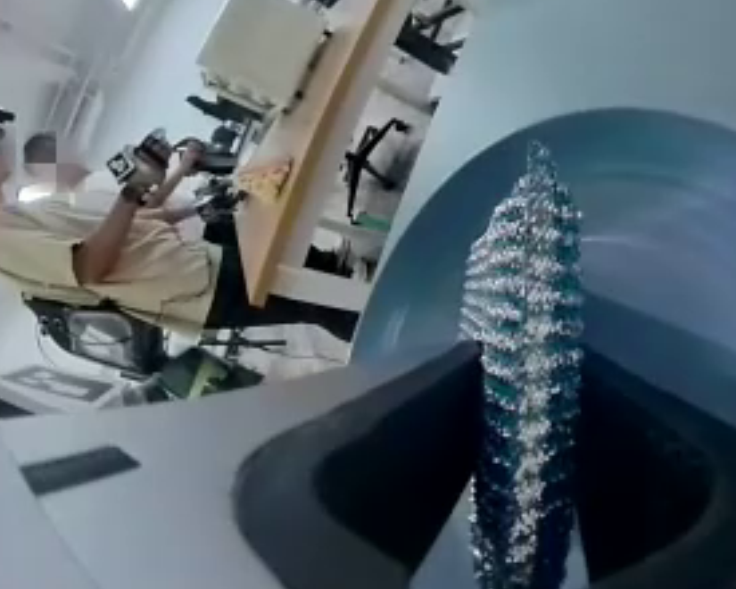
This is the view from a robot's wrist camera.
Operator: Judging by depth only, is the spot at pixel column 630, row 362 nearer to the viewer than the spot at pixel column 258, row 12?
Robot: Yep.
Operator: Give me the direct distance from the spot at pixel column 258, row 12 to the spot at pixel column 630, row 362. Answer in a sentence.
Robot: The real-world distance between the spot at pixel column 258, row 12 and the spot at pixel column 630, row 362 is approximately 112.0 cm.
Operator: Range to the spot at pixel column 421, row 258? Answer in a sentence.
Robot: Relative to the camera, the spot at pixel column 421, row 258 sits at a depth of 20.6 cm.
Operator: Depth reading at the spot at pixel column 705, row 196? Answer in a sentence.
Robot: The camera sees the spot at pixel column 705, row 196 at a depth of 8.6 cm.
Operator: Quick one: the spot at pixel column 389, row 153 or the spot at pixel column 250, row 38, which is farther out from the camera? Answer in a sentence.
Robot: Comparing the spot at pixel column 250, row 38 with the spot at pixel column 389, row 153, the object at greater depth is the spot at pixel column 389, row 153.
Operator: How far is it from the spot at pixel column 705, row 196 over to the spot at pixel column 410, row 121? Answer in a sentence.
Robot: The Euclidean distance from the spot at pixel column 705, row 196 to the spot at pixel column 410, row 121 measures 227.7 cm.
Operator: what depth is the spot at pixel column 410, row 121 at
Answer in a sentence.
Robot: Seen from the camera, the spot at pixel column 410, row 121 lies at a depth of 216.0 cm.
